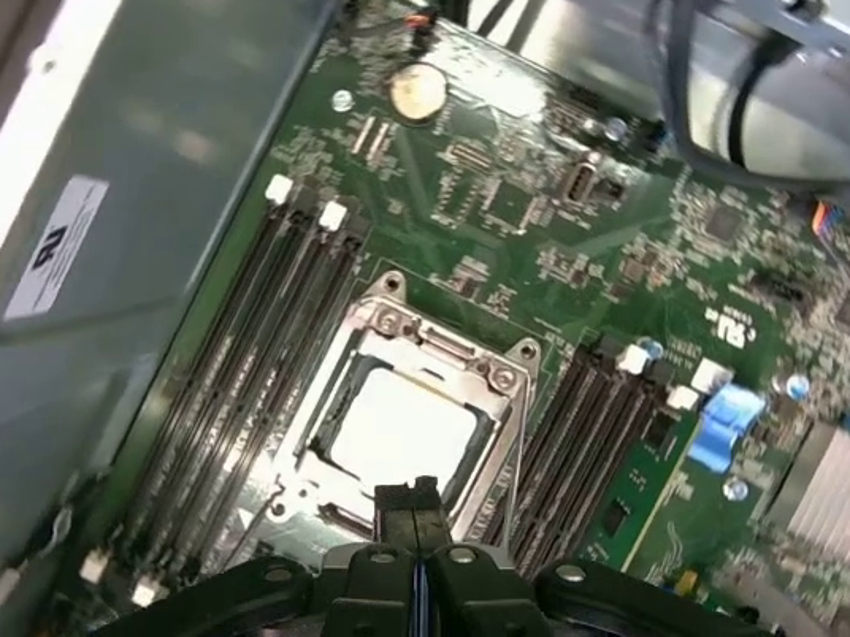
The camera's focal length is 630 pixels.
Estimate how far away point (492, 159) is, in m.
0.231
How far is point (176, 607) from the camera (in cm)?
9.3
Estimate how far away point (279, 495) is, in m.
0.231
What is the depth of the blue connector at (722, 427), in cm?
22.7
